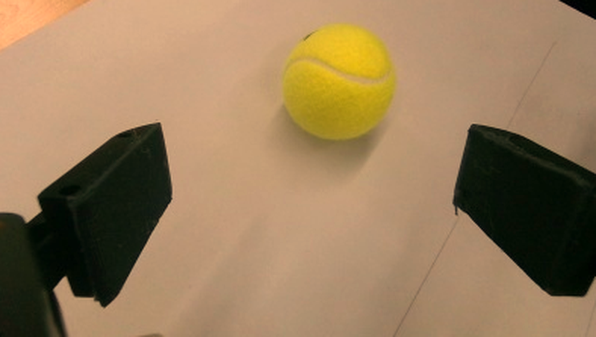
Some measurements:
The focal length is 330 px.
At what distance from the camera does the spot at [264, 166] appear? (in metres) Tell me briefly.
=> The camera is 0.205 m from the spot at [264, 166].
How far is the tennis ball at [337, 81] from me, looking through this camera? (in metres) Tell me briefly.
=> Roughly 0.168 m.
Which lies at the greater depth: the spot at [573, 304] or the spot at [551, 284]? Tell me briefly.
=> The more distant is the spot at [573, 304].
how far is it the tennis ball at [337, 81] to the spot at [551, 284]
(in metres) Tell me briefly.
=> About 0.125 m apart.
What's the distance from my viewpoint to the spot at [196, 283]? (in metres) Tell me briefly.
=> I'd estimate 0.172 m.
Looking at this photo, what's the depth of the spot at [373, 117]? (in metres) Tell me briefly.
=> It's roughly 0.182 m from the lens.
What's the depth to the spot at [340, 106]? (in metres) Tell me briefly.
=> Depth: 0.172 m.
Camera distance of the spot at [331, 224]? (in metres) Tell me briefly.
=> 0.197 m or so.
